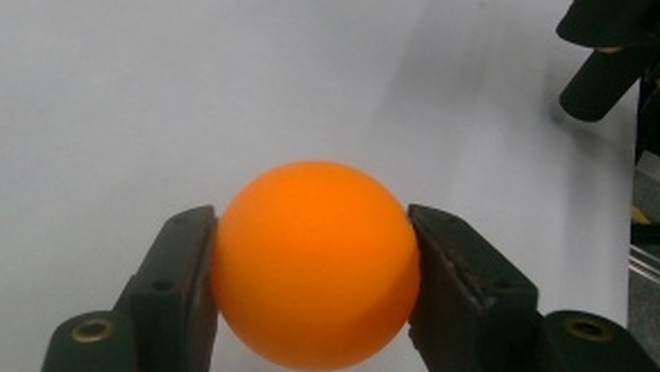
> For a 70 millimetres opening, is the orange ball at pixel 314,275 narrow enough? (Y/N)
Y
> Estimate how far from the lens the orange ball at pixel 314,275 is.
0.071 metres
